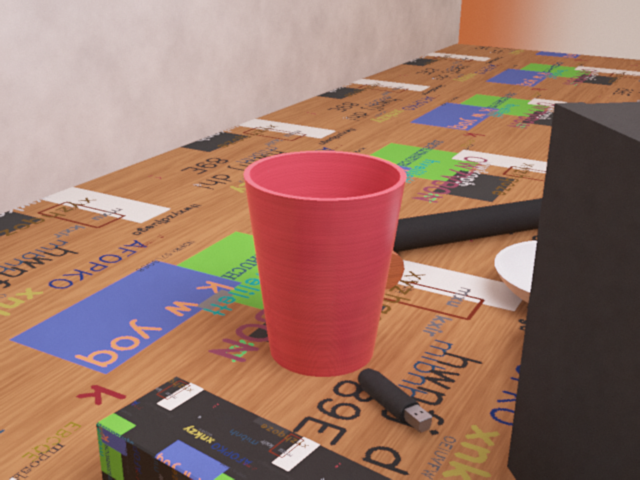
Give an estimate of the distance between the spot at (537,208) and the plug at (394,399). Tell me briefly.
It comes to 286 mm.
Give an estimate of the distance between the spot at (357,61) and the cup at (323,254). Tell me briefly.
It comes to 859 mm.
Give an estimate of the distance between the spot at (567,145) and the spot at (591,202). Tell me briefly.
It comes to 26 mm.
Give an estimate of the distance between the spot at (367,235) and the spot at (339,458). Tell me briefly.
It comes to 125 mm.
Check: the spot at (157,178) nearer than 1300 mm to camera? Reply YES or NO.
YES.
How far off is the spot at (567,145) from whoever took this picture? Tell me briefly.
That's 287 mm.
